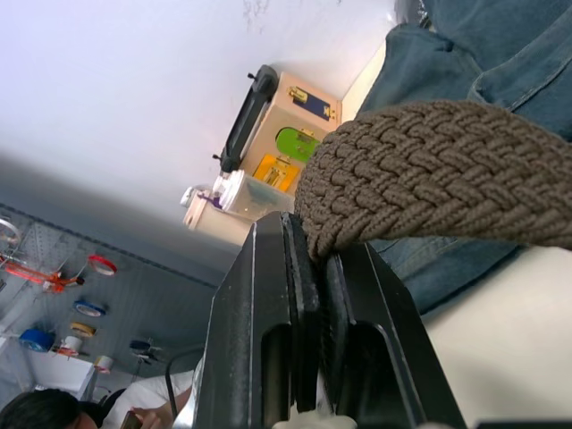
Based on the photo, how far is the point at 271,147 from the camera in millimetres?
628

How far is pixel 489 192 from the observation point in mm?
61

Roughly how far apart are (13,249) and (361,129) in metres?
1.088

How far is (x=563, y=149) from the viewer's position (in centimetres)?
6.4

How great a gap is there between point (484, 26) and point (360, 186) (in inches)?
13.13

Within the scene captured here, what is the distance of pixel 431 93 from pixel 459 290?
0.697 ft

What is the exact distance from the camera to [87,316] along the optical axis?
1078 mm

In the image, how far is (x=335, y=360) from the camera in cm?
6.3

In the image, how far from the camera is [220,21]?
23.66 inches

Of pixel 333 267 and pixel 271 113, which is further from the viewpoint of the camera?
pixel 271 113

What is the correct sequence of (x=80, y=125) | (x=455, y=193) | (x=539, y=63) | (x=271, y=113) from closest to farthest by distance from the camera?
(x=455, y=193) < (x=539, y=63) < (x=271, y=113) < (x=80, y=125)

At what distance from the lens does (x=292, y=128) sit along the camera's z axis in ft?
1.952

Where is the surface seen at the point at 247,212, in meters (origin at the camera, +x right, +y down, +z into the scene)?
(-0.063, 0.002, 0.582)

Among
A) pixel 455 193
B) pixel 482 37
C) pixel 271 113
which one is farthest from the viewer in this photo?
pixel 271 113

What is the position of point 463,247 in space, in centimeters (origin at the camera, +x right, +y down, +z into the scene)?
(11.8, 2.4, 23.0)

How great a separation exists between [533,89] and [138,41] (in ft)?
2.136

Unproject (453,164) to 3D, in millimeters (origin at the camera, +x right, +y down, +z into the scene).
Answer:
(31, -8, 63)

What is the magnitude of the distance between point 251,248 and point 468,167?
0.043 metres

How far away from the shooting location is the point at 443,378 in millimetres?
56

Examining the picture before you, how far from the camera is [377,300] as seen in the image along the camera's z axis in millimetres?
61

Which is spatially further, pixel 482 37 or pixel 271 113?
pixel 271 113

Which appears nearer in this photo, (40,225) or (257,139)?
(257,139)

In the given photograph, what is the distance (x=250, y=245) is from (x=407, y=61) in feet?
1.386
